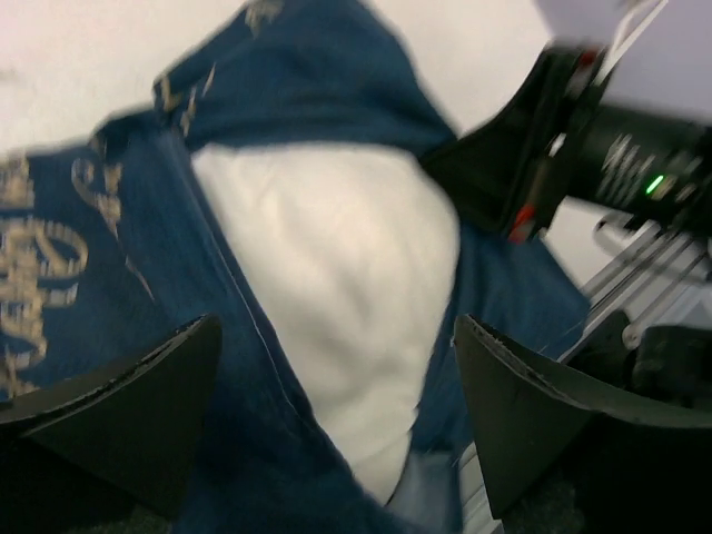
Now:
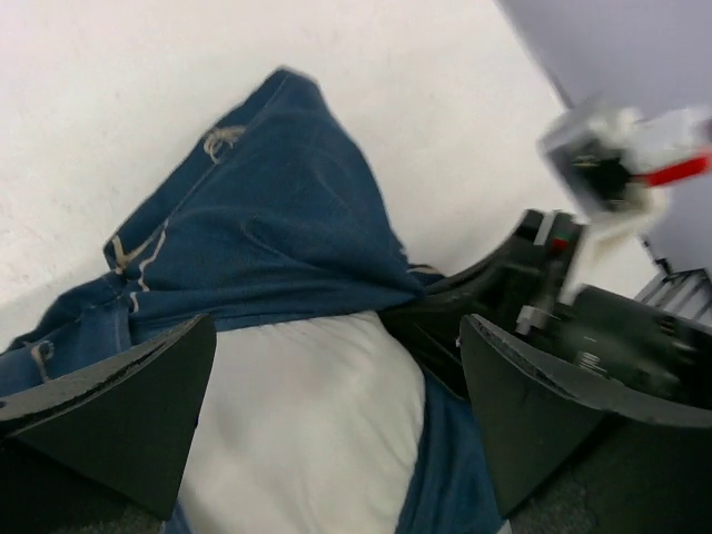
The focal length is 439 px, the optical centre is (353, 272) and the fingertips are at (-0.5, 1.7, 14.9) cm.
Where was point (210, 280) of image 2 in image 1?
[263, 103]
